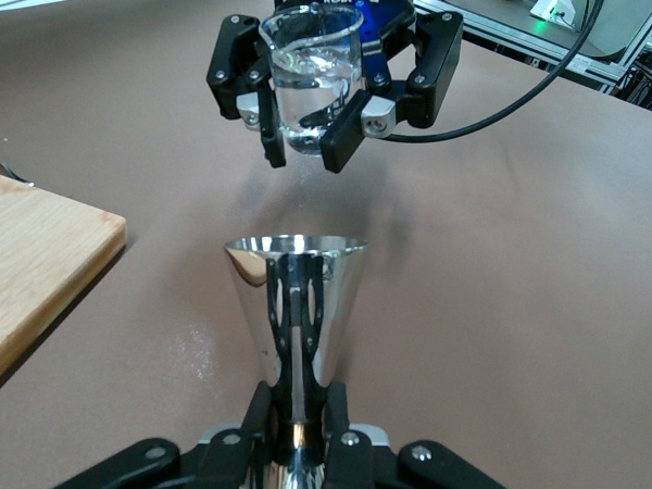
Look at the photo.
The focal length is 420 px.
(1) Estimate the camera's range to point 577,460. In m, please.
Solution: 0.227
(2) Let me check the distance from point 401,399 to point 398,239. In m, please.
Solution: 0.142
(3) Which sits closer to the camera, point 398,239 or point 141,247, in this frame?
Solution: point 141,247
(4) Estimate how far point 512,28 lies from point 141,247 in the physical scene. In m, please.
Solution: 1.748
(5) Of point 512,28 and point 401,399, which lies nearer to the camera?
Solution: point 401,399
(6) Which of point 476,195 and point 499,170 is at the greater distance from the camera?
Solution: point 499,170
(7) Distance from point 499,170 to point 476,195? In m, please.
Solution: 0.092
